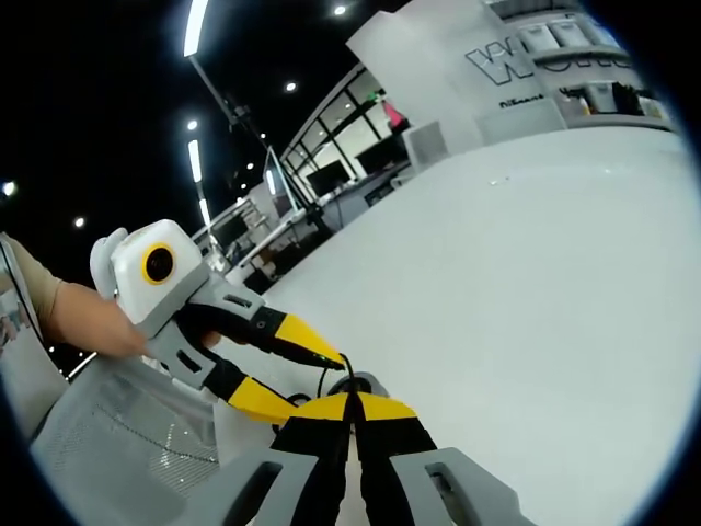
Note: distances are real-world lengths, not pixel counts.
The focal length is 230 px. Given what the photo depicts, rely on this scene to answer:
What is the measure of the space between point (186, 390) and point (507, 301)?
0.23m

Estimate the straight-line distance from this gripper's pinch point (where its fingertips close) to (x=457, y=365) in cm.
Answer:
6.4

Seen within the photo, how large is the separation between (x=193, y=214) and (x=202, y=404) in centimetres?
442.8

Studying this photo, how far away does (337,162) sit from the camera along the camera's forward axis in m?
2.41

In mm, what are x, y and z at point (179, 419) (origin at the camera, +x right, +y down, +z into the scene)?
(-227, 184, 194)

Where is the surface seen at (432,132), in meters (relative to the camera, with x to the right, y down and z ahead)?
(0.570, -1.058, 1.368)

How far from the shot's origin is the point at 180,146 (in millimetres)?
1856

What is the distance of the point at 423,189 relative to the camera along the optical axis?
0.61m

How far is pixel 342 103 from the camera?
2689 mm

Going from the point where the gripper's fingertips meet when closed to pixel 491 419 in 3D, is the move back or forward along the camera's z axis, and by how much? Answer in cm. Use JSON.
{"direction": "back", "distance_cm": 3.6}

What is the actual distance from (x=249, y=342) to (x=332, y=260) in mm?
342

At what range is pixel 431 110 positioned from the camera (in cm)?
162.5

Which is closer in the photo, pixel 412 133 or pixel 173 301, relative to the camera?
pixel 173 301

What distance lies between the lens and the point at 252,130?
65.8cm

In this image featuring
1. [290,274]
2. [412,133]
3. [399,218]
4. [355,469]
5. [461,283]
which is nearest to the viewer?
[355,469]

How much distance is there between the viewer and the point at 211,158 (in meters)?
2.56

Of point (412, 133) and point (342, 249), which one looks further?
point (412, 133)

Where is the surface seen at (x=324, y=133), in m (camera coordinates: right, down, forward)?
(-0.466, -2.358, 3.225)

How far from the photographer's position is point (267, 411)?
10.4 centimetres

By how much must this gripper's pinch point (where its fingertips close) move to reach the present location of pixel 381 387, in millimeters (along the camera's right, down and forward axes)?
(14, 9, 12)

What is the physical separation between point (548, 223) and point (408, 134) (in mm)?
1422

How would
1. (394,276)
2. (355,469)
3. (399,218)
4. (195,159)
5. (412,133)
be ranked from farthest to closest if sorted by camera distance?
(195,159)
(412,133)
(399,218)
(394,276)
(355,469)

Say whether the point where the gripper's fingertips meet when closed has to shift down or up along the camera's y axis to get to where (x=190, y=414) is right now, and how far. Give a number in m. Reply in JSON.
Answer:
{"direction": "down", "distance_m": 0.125}

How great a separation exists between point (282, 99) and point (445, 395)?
355.2 centimetres

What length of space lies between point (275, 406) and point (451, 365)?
4.35 inches

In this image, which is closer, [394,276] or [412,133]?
[394,276]

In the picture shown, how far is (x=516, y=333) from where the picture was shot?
12.1cm
